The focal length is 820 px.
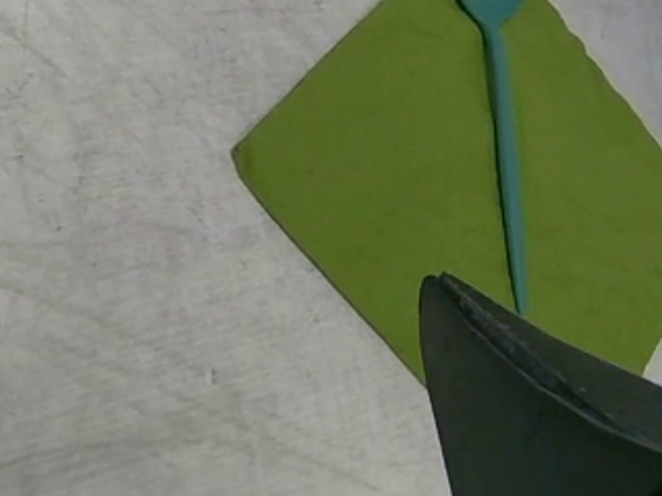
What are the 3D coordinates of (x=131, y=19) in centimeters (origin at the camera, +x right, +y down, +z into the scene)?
(-7.3, -8.4, 28.8)

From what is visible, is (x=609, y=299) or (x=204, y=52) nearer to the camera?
(x=204, y=52)

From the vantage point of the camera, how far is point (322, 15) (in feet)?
1.107

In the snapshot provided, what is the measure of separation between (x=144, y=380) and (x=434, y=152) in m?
0.160

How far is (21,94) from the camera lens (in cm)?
26.0

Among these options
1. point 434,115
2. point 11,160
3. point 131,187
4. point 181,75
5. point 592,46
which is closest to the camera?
point 11,160

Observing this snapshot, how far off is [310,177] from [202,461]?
11.3 centimetres

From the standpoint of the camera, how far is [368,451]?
1.000ft

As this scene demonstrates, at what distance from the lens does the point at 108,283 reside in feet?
0.864

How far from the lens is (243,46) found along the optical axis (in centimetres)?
31.3

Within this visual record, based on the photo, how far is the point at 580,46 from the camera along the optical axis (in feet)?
1.371

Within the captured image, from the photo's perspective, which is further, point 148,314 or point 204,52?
point 204,52

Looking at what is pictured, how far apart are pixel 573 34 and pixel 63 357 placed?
1.002 ft

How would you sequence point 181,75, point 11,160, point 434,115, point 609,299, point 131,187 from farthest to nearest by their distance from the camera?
point 609,299 > point 434,115 > point 181,75 > point 131,187 > point 11,160

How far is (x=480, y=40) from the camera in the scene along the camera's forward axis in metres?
0.382

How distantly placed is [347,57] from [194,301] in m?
0.126

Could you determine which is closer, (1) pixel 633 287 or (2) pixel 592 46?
(1) pixel 633 287

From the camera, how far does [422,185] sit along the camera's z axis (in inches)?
13.55

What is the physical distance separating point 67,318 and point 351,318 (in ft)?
0.356

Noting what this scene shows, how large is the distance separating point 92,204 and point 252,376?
8.1 centimetres

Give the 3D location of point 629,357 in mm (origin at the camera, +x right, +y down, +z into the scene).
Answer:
(133, 49, 388)

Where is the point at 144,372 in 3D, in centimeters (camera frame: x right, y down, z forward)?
(-6.1, 4.1, 26.4)

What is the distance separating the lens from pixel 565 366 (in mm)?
103
